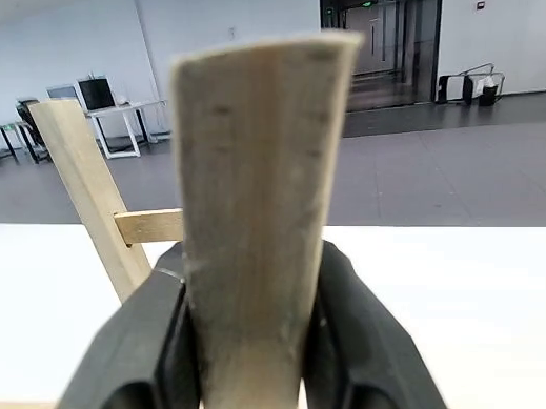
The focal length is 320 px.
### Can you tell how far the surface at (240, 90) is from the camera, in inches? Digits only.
2.0

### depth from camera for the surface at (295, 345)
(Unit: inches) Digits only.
2.6

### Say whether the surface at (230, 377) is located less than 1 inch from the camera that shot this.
nope

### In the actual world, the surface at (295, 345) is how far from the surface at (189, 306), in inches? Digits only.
0.9

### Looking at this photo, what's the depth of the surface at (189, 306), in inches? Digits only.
2.5

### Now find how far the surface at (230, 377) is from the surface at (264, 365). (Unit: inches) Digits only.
0.3

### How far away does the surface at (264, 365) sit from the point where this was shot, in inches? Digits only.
2.6

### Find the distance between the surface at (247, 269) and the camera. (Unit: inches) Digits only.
2.3

